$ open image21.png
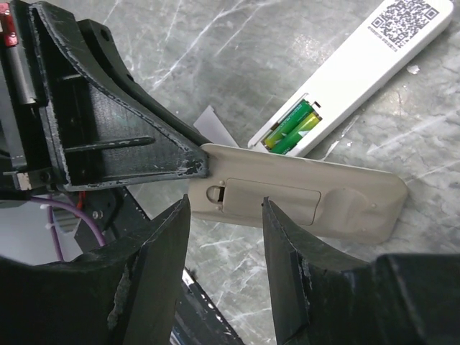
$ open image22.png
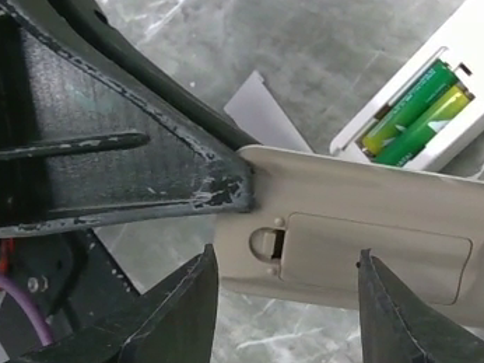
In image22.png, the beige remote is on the right.
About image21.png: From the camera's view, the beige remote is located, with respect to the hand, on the right.
